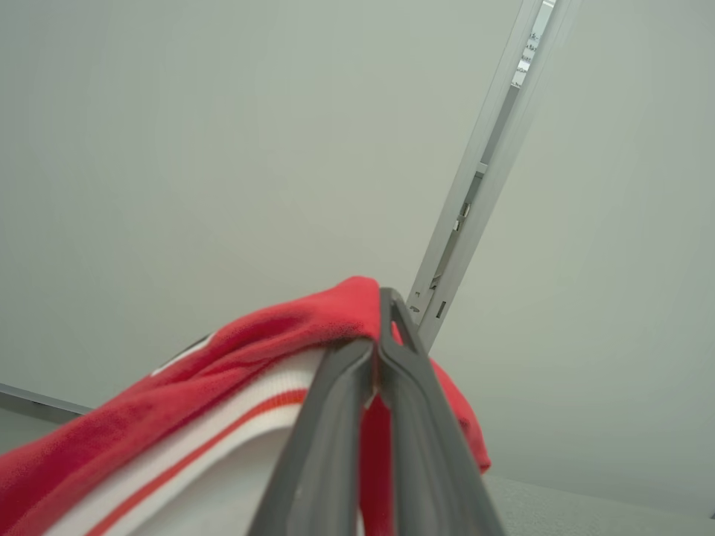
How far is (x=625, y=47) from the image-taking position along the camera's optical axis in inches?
22.91

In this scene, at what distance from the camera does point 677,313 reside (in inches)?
28.50

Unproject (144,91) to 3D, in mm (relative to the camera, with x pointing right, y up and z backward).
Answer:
(-334, 276, -566)

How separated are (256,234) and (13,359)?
53.5cm

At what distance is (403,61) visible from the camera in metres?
0.576

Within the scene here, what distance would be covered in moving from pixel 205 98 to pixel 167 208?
192mm

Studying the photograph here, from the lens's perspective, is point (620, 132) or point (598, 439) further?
point (598, 439)

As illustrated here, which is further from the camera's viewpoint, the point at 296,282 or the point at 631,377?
the point at 631,377

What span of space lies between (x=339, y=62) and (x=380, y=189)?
0.690ft

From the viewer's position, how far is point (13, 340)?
67.0cm

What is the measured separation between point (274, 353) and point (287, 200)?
56.5 cm

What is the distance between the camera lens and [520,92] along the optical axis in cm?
59.5

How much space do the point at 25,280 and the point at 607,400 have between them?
1171mm

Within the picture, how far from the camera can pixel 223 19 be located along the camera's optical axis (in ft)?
1.774

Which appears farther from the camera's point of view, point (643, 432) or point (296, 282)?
point (643, 432)

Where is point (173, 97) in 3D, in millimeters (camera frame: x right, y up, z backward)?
(-289, 268, -571)

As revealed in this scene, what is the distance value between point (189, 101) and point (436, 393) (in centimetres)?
64.4

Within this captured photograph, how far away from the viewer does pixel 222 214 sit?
63.1 centimetres

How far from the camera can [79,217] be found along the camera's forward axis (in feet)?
2.026

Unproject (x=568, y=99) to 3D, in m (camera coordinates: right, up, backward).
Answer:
(0.357, 0.285, -0.603)

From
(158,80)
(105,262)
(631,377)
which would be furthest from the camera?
(631,377)

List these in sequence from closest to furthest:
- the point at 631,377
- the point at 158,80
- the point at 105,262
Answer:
the point at 158,80
the point at 105,262
the point at 631,377

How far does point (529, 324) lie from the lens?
2.355ft
